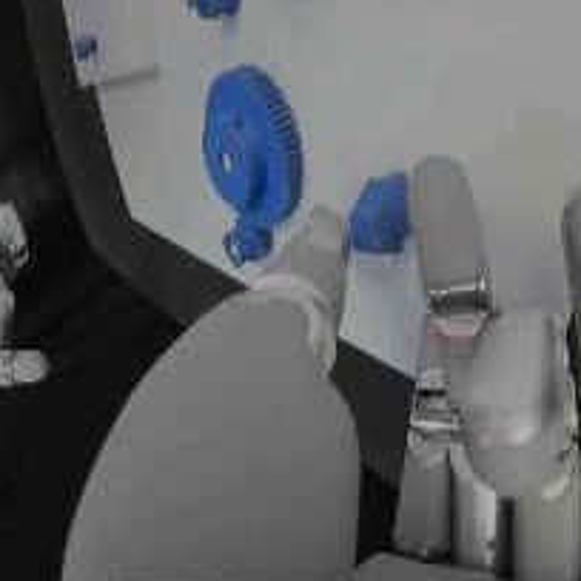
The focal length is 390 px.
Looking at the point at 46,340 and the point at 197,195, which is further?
the point at 46,340

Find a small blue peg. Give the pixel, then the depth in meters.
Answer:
(377, 209), 0.117 meters

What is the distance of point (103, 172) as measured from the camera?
42.2 centimetres

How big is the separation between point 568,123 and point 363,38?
69 millimetres

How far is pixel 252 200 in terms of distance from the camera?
0.564 ft

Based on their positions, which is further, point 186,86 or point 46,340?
point 46,340

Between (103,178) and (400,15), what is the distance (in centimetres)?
41.3

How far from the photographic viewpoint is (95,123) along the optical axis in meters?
0.378

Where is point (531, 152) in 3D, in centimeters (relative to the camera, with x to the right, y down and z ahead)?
(6.7, -3.4, 9.3)

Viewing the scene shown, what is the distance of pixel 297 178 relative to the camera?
6.45 inches

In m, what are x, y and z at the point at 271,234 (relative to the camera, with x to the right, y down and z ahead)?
(-0.010, -0.024, 0.204)

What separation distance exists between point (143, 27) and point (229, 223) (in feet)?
0.353

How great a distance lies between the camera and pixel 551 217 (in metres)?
0.096

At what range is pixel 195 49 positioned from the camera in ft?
0.620

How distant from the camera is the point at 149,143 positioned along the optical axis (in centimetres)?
28.1

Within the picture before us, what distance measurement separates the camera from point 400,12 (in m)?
0.105

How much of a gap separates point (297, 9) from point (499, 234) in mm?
98

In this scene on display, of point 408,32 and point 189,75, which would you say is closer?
point 408,32
